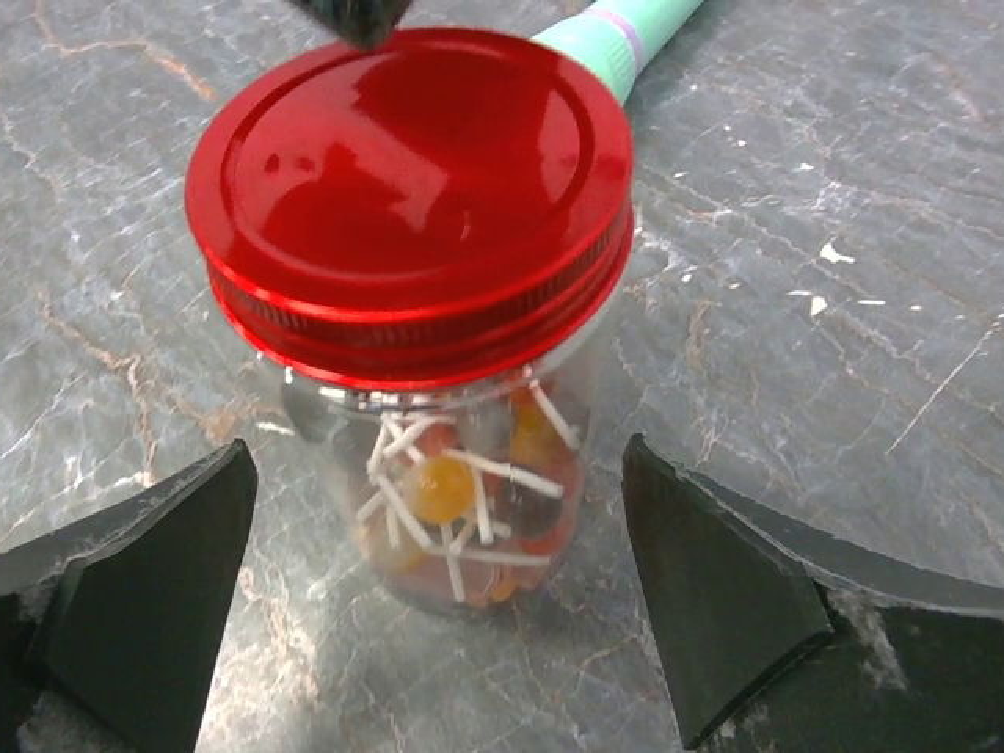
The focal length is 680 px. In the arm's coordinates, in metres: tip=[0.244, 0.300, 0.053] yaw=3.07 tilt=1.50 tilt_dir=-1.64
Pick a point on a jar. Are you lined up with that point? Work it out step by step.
Jar: at (407, 189)
Where the gripper would land if lowered straight down: (436, 454)
Gap right in the picture ≈ 0.001 m
Gap up in the picture ≈ -0.001 m
Picture right, in the arm's axes = (cos(yaw), sin(yaw)) = (cos(3.07), sin(3.07)) = (-0.997, 0.072)
Picture up, in the arm's axes = (-sin(yaw), cos(yaw)) = (-0.072, -0.997)
Move = gap right × picture right + gap up × picture up = 0.001 × (-0.997, 0.072) + (-0.001) × (-0.072, -0.997) = (-0.001, 0.001) m
Goal = tip + move = (0.244, 0.300) + (-0.001, 0.001) = (0.243, 0.301) m
Distance to move = √((-0.001)² + 0.001²) = 0.001 m
Lined up (within 0.02 m)? 0.001 < 0.02, so yes
